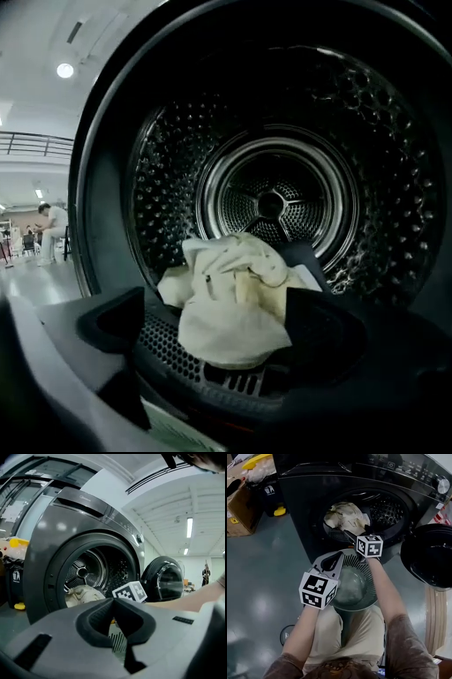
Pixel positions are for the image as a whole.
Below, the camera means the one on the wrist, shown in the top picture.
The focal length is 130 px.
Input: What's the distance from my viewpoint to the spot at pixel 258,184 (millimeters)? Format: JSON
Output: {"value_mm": 480}
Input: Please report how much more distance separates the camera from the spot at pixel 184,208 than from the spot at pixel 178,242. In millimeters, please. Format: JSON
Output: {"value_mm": 66}
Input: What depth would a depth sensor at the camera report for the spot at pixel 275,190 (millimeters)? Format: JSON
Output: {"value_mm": 459}
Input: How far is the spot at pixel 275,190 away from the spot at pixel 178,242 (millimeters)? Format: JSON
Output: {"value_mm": 379}
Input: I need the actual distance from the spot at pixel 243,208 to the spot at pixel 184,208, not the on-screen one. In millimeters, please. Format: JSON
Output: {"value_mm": 228}
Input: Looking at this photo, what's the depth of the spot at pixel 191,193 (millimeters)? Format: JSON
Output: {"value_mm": 501}
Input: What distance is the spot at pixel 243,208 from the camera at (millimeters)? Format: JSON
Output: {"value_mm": 510}
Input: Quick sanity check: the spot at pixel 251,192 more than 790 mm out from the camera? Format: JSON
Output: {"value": false}
